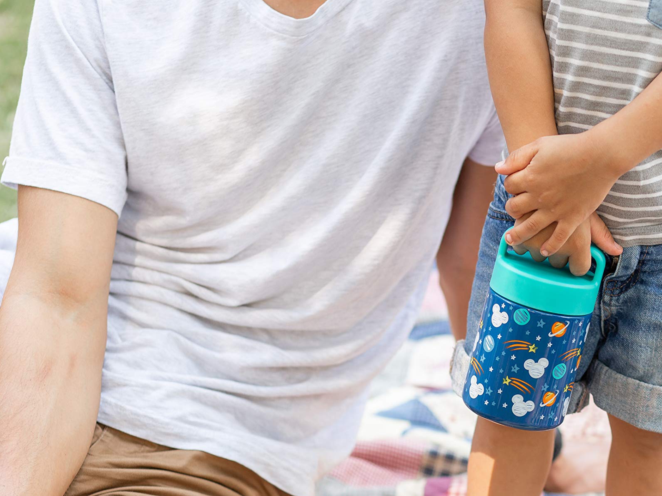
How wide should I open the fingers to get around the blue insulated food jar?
9 centimeters
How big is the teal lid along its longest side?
9 centimeters
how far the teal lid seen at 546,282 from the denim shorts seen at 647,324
13 centimeters
